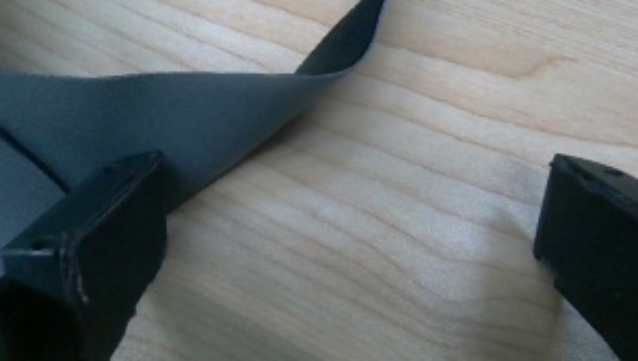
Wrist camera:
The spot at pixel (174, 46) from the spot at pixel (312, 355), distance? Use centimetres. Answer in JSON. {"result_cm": 8.8}
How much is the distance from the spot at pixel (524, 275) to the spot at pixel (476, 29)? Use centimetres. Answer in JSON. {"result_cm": 6.9}
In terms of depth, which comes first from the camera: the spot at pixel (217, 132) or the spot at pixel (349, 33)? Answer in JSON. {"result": "spot at pixel (217, 132)"}
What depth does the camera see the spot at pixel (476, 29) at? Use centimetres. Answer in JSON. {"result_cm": 13.2}
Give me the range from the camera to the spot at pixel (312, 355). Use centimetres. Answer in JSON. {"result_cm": 9.7}
